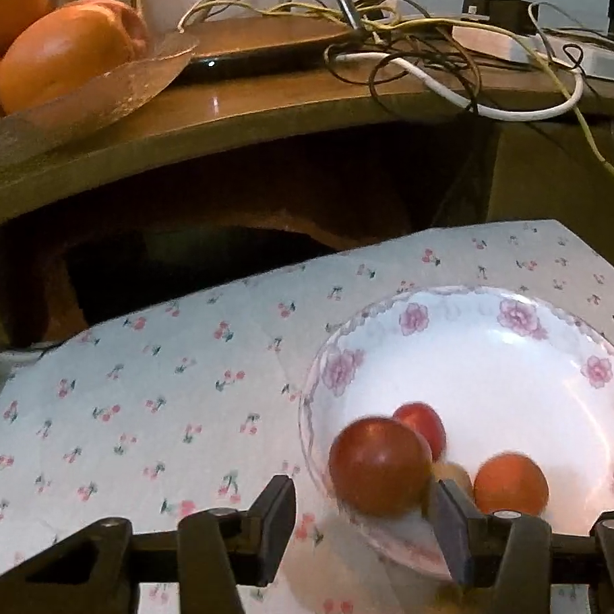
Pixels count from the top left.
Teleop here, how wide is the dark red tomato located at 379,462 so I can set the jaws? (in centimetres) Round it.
My estimate is 4 cm.

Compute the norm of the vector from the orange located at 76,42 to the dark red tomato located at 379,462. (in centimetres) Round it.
I get 27 cm.

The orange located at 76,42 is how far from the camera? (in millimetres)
Maybe 195 mm.

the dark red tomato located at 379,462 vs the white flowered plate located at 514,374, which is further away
That's the white flowered plate.

